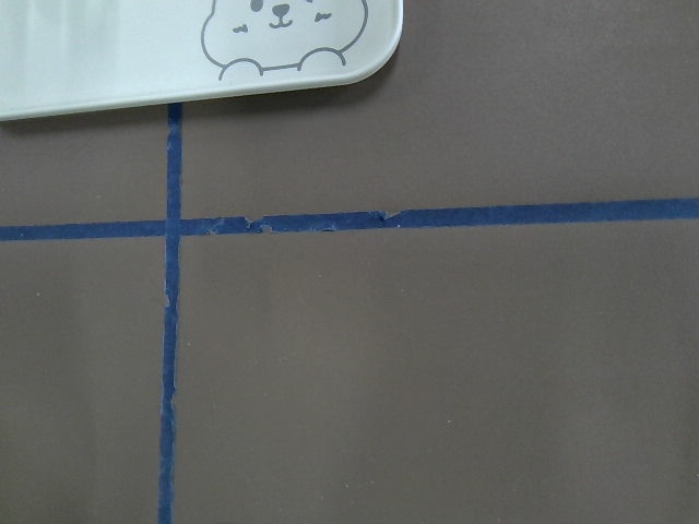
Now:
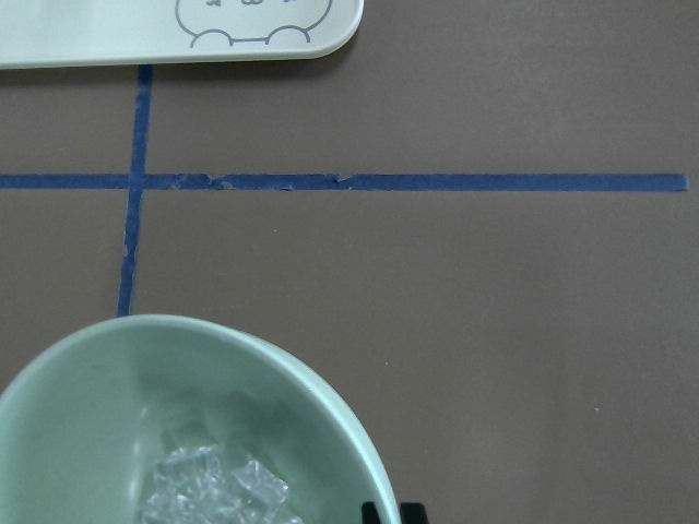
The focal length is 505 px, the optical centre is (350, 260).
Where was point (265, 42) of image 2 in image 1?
[298, 68]
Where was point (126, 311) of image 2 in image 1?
[171, 365]
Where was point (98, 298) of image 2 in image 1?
[143, 351]
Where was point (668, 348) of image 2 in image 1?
out of view
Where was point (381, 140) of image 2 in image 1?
[431, 170]
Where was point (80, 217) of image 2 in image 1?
[120, 268]
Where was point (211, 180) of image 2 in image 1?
[249, 223]
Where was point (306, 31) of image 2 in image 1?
[341, 52]
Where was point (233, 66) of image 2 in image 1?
[265, 97]
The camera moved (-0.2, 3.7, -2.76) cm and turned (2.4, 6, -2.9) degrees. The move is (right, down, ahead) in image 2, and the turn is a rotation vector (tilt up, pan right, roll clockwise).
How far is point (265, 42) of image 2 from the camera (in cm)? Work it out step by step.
In image 1: (298, 68)
Lens distortion: small
With the camera's turn undone = (298, 68) rotated by (-2.4, -6, 2.9) degrees = (254, 85)
Disparity in y = 85 - 42 = 43 px
Pixels from centre = 85 - 260 = -175 px
Depth = (focal length * move down - pixels from centre * move ahead) / disparity = (505 * 3.7 - (-175) * (-2.76)) / 43 = (1868.5 - 483) / 43 = 1385.5 / 43 = 32.2 cm
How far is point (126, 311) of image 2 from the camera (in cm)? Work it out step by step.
In image 1: (171, 365)
Lens distortion: small
With the camera's turn undone = (171, 365) rotated by (-2.4, -6, 2.9) degrees = (101, 381)
Disparity in y = 381 - 311 = 70 px
Pixels from centre = 381 - 260 = 121 px
Depth = (focal length * move down - pixels from centre * move ahead) / disparity = (505 * 3.7 - 121 * (-2.76)) / 70 = (1868.5 - (-333.96)) / 70 = 2202.46 / 70 = 31.5 cm
